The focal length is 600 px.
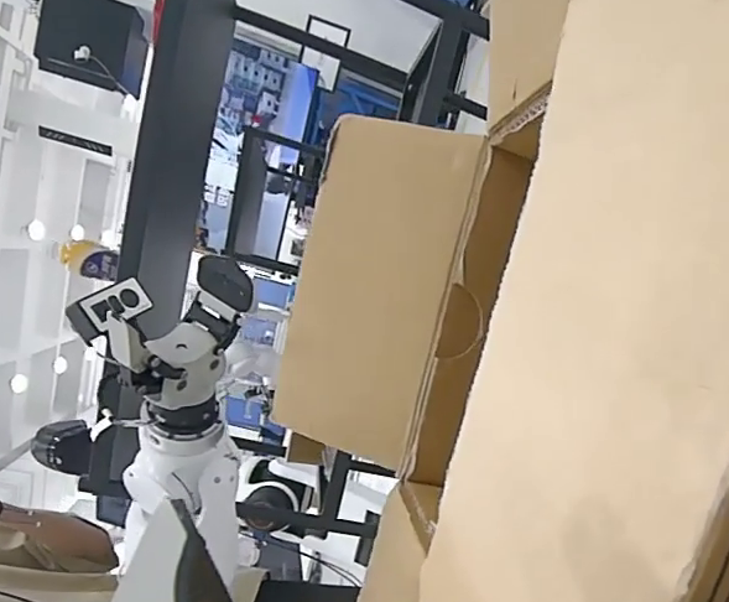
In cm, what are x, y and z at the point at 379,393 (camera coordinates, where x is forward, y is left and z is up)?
(45.5, -0.8, -7.0)

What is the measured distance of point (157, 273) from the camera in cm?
100.9

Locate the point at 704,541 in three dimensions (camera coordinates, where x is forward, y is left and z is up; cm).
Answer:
(10.7, -6.9, -4.9)

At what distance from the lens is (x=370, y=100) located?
3.700 meters

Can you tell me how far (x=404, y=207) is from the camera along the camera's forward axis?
458 mm

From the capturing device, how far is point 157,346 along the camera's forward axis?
1.839ft

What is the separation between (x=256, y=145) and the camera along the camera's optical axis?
6.274 ft

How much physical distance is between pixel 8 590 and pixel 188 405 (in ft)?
1.988

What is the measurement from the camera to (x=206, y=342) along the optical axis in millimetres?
576

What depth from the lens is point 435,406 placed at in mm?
414

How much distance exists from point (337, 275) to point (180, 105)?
1.878 feet

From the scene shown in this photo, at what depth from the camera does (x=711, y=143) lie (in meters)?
0.135

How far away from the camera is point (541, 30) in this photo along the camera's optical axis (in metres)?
0.308

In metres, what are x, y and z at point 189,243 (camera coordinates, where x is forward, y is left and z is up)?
(1.160, 0.291, 0.086)
